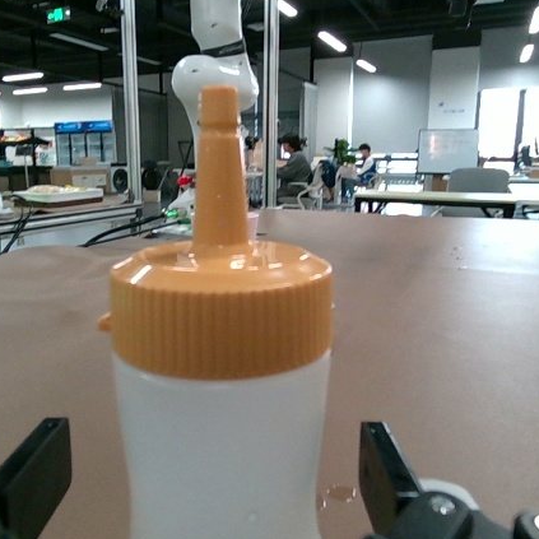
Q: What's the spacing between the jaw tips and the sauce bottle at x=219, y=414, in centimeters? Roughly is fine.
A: Looks like 6cm.
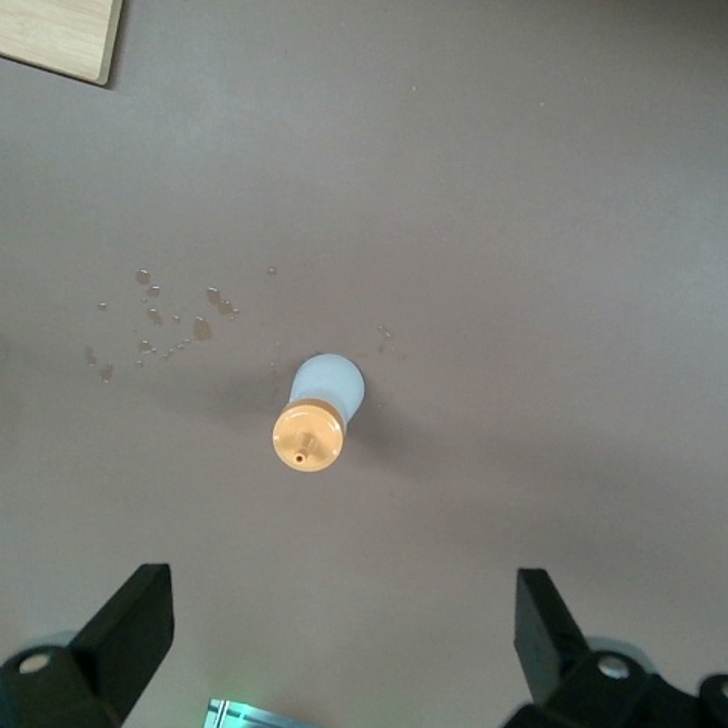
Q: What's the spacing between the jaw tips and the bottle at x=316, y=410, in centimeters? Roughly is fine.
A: Looks like 28cm.
